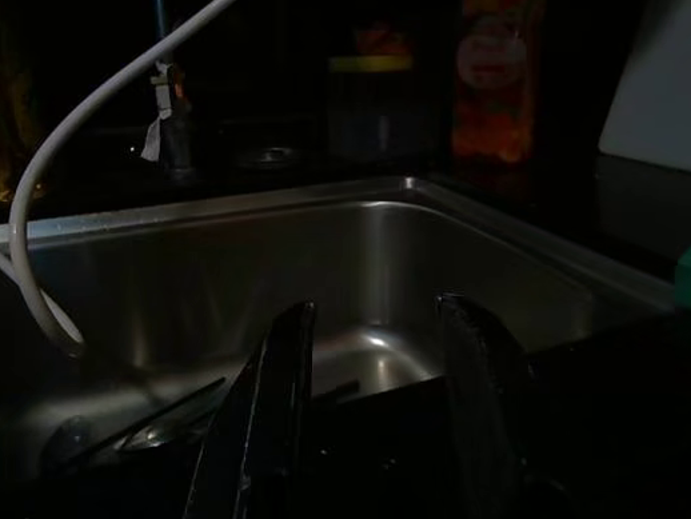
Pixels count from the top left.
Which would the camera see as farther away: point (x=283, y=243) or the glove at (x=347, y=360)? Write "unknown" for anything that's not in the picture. unknown
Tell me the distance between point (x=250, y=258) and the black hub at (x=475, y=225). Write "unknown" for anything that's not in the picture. unknown
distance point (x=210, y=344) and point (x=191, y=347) 19 millimetres
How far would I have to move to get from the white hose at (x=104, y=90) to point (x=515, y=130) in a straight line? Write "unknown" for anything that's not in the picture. 423 millimetres
